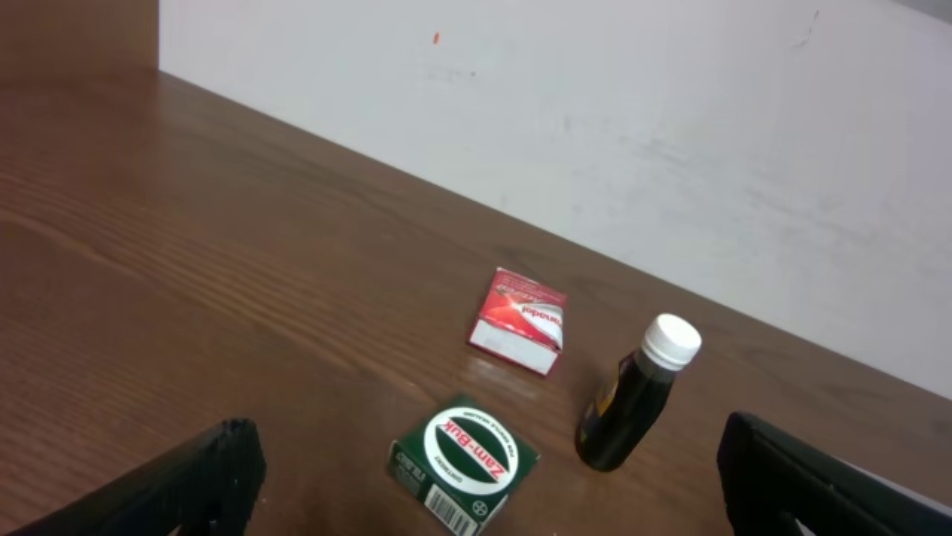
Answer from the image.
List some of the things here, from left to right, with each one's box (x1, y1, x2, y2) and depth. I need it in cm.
1. green Zam-Buk box: [388, 395, 540, 536], 25.6 cm
2. red and white box: [469, 268, 567, 375], 37.2 cm
3. dark bottle with white cap: [576, 314, 701, 472], 29.7 cm

